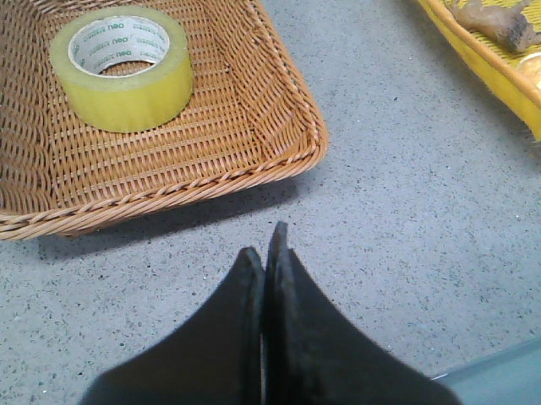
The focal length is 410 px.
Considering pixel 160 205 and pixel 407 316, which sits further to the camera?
pixel 407 316

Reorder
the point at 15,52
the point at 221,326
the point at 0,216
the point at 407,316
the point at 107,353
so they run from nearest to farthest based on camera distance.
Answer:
the point at 221,326, the point at 0,216, the point at 107,353, the point at 407,316, the point at 15,52

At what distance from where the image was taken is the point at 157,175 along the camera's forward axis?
1.121ft

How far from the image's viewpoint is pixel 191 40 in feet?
1.446

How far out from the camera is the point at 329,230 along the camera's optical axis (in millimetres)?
334

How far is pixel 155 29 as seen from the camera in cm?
37.2

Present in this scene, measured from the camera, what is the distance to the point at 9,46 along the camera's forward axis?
369mm

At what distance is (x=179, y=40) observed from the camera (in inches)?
14.08

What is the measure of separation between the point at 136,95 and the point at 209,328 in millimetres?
289

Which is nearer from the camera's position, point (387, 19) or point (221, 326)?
point (221, 326)

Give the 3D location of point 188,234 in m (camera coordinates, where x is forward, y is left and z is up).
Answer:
(0.325, 0.065, -0.040)

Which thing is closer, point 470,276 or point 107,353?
point 107,353

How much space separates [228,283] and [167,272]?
0.733 feet

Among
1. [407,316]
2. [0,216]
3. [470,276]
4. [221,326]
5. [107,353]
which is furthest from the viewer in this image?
[470,276]

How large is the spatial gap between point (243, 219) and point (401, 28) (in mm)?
321

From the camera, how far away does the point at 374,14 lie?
509 mm

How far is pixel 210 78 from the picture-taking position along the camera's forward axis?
409 mm

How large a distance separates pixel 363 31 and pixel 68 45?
0.318 meters

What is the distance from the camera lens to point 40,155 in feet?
1.112

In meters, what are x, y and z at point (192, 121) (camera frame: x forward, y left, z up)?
(0.376, 0.071, 0.056)

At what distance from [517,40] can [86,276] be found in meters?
0.472

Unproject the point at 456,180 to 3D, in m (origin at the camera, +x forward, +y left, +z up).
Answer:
(0.369, -0.164, 0.003)

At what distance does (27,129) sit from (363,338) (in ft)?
1.148
